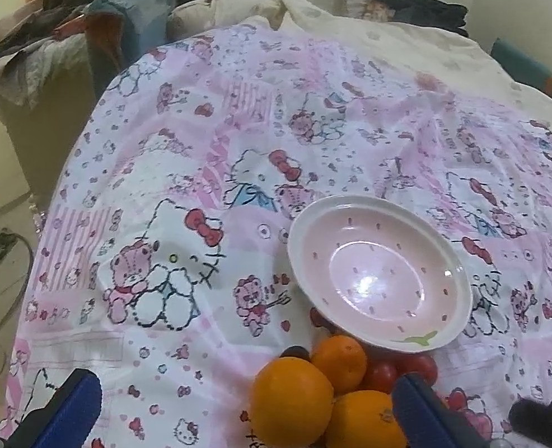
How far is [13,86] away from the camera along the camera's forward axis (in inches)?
21.62

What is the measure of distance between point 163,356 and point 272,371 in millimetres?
83

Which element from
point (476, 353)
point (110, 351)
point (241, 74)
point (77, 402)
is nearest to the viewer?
point (77, 402)

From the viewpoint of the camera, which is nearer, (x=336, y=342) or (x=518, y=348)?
(x=336, y=342)

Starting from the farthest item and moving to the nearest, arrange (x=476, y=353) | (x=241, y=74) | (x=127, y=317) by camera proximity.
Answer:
(x=241, y=74) > (x=476, y=353) > (x=127, y=317)

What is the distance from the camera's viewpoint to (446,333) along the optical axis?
27.3cm

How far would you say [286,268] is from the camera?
31.9 cm

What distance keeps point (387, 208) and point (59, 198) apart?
0.378 metres

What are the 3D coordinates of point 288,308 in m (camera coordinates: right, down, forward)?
(0.011, 0.072, 0.289)

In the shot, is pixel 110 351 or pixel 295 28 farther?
pixel 295 28

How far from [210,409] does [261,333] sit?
0.248 feet

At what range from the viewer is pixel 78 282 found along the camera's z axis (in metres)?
0.284

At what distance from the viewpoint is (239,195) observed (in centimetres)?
36.8

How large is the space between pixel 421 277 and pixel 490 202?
0.225 metres

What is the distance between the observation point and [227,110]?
50.2 cm

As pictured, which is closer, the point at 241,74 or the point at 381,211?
the point at 381,211

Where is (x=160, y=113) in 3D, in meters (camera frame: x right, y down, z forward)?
(-0.158, -0.161, 0.456)

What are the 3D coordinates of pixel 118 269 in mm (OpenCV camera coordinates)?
(-137, 37, 278)

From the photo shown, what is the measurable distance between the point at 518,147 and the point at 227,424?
0.802m

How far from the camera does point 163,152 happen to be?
0.392 m

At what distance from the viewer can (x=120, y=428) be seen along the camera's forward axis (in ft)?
0.589

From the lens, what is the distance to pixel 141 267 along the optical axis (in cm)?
28.3

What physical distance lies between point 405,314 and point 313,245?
11.5cm
